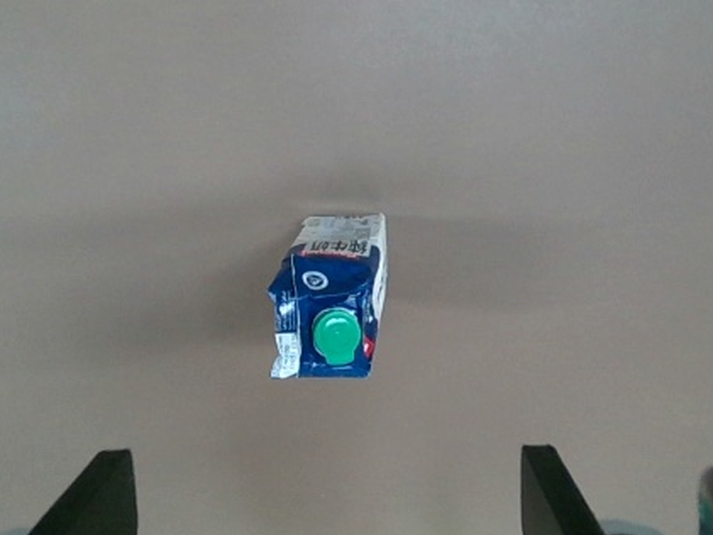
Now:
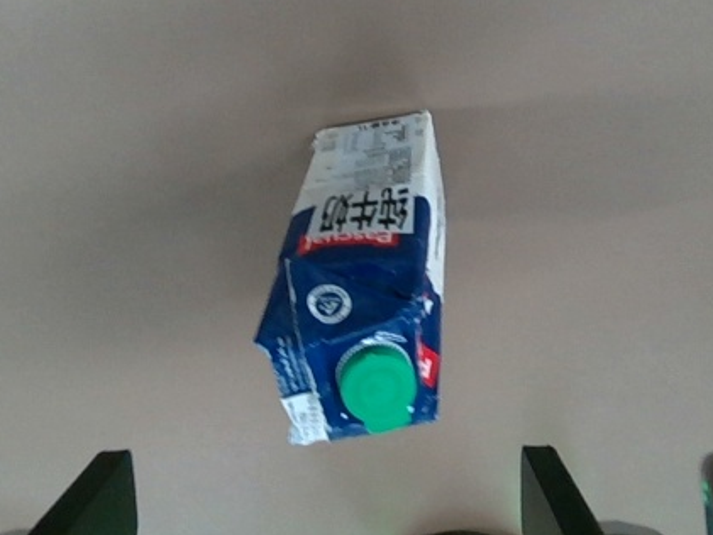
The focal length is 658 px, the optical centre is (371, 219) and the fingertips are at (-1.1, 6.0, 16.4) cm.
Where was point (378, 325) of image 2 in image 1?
[344, 293]
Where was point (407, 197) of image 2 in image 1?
[366, 244]
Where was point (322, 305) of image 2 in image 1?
[311, 280]
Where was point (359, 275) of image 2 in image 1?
[335, 269]
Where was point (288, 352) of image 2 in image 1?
[288, 299]
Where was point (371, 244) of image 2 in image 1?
[343, 257]
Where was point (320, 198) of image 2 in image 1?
[310, 241]
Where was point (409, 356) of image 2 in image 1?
[358, 322]
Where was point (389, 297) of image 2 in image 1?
[352, 280]
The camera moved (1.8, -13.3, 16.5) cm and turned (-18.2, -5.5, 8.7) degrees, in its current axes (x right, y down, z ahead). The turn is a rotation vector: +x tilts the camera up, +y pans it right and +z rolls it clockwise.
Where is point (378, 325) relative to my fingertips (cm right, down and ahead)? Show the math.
In image 1: (344, 293)
Lens distortion: small
Corrected for the turn = (344, 293) rotated by (18.2, 5.5, -8.7) degrees = (403, 81)
Parallax in y = 81 - 325 = -244 px
Pixels from centre = 81 - 219 = -138 px
Depth = (focal length * move down - pixels from centre * move ahead) / parallax = (658 * (-13.3) - (-138) * 16.5) / (-244) = (-8751.4 - (-2277)) / (-244) = -6474.4 / (-244) = 26.5 cm
Right of the camera = (x - centre x) * depth / focal length = (378 - 371) * 26.5 / 658 = 0.3 cm
Down from the camera = (y - centre y) * depth / focal length = (325 - 219) * 26.5 / 658 = 4.3 cm
Offset = (right, down, depth) - fingertips = (0.3, 4.3, 26.5) - (-1.1, 6.0, 16.4) = (1.4, -1.7, 10.1) cm
Between the fingers? no
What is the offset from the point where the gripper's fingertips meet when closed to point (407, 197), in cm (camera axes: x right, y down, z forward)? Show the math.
In image 1: (366, 244)
Lens distortion: small
Corrected for the turn = (366, 244) rotated by (18.2, 5.5, -8.7) degrees = (418, 26)
Parallax in y = 26 - 197 = -171 px
Pixels from centre = 26 - 219 = -193 px
Depth = (focal length * move down - pixels from centre * move ahead) / parallax = (658 * (-13.3) - (-193) * 16.5) / (-171) = (-8751.4 - (-3184.5)) / (-171) = -5566.9 / (-171) = 32.6 cm
Right of the camera = (x - centre x) * depth / focal length = (407 - 371) * 32.6 / 658 = 1.8 cm
Down from the camera = (y - centre y) * depth / focal length = (197 - 219) * 32.6 / 658 = -1.1 cm
Offset = (right, down, depth) - fingertips = (1.8, -1.1, 32.6) - (-1.1, 6.0, 16.4) = (2.9, -7.1, 16.2) cm
Between the fingers? no
